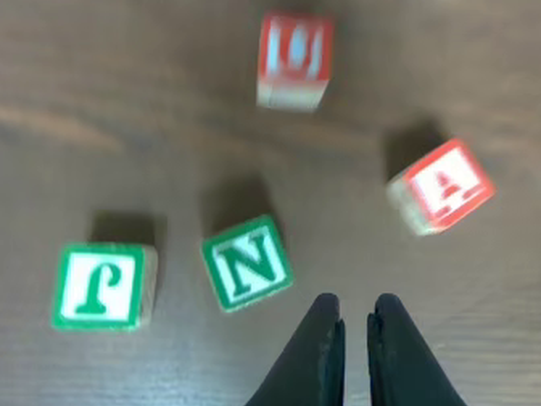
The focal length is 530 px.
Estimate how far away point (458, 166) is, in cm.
23.0
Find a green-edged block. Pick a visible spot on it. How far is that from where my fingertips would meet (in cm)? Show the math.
Where the fingertips would meet: at (345, 325), depth ≈ 9.5 cm
Green-edged block: at (245, 256), depth ≈ 20.4 cm
Forward = object depth − fingertip depth = 20.4 − 9.5 = 10.9 cm
Right of the fingertips ≈ -4.0 cm
Down from the fingertips ≈ 1.2 cm
Straight-line distance = √(forward² + right² + down²) = √(10.9² + (-4.0)² + 1.2²) = 11.7 cm
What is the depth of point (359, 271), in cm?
24.2
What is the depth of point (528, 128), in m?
0.275
